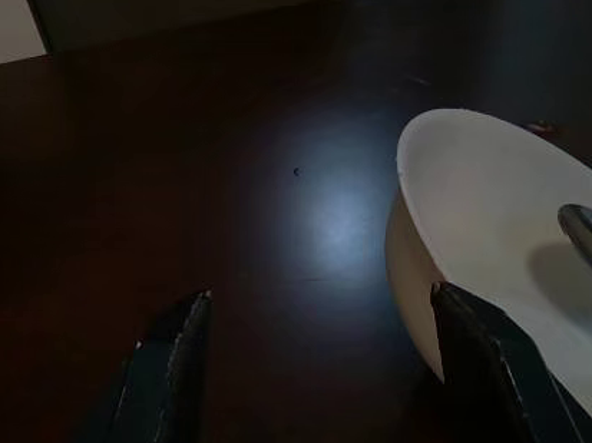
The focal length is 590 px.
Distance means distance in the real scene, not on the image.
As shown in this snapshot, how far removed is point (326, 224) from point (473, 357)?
0.194 metres

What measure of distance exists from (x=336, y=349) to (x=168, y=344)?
0.476 feet

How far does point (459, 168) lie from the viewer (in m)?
0.220

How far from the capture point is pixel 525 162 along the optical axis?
0.232 m

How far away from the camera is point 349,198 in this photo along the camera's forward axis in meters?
0.295

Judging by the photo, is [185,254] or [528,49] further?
[528,49]

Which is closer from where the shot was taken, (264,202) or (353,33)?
(264,202)

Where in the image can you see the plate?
(528, 220)

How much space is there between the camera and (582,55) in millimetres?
406

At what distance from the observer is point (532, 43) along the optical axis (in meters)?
0.427

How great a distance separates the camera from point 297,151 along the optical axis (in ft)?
1.097

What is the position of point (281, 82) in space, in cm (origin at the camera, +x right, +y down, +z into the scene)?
(-1.1, -9.8, 40.8)

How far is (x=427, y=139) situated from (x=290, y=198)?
10.6cm

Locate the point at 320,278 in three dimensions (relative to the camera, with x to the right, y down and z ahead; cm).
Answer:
(1.0, 2.5, 25.2)

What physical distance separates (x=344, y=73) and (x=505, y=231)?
8.72 inches

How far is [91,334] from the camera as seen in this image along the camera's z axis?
23.5cm

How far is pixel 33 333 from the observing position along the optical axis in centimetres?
23.9

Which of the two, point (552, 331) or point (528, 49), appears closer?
point (552, 331)
